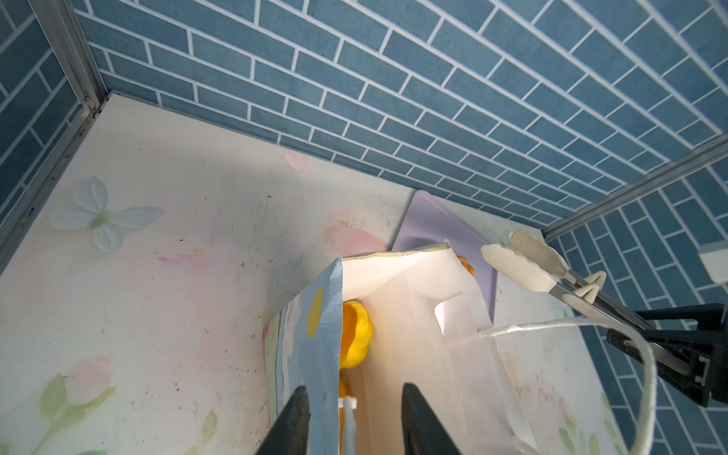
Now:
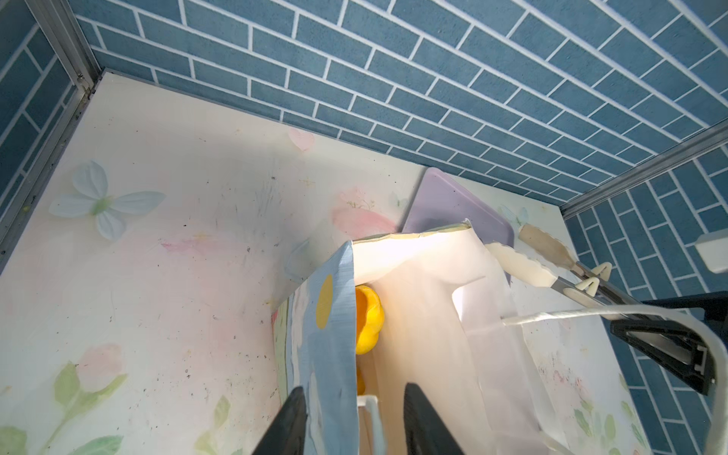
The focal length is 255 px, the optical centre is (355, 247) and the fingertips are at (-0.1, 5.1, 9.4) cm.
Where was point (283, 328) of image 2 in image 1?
[274, 340]
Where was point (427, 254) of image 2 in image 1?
[412, 272]
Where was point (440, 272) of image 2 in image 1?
[424, 288]
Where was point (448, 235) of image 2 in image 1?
[430, 254]
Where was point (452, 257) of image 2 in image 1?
[435, 274]
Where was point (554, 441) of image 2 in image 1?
[525, 444]
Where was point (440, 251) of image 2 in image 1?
[424, 269]
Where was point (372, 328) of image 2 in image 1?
[361, 342]
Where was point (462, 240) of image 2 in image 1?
[443, 258]
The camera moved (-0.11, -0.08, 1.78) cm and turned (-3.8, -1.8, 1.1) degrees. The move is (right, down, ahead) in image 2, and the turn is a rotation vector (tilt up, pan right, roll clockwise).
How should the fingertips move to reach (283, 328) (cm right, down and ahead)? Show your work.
Same point in image 1: (274, 340)
Lens distortion: small
Corrected for the turn = (274, 340) rotated by (3.8, 1.8, -1.1) degrees = (286, 322)
Disparity in y = 322 - 328 = -6 px, too small to triangulate
Depth by eye ≈ 26.8 cm
Right of the camera ≈ -7.5 cm
Down from the camera ≈ 7.8 cm
From the fingertips = (right, down, depth) - fingertips = (-7.5, 7.8, 26.8) - (-0.1, 5.1, 9.4) = (-7.4, 2.7, 17.4) cm
Is that point where the fingertips would close? no
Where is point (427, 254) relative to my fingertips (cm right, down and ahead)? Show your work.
Same point in image 1: (412, 272)
Lens distortion: small
Corrected for the turn = (412, 272) rotated by (3.8, 1.8, -1.1) degrees = (421, 254)
Disparity in x = 421 - 427 = -6 px, too small to triangulate
Depth by eye ≈ 20.3 cm
Right of the camera = (x - centre x) · depth / focal length = (427 - 355) · 20.3 / 255 = 5.7 cm
Down from the camera = (y - centre y) · depth / focal length = (254 - 247) · 20.3 / 255 = 0.6 cm
From the fingertips = (right, down, depth) - fingertips = (5.7, 0.6, 20.3) - (-0.1, 5.1, 9.4) = (5.8, -4.5, 10.9) cm
Is that point where the fingertips would close? no
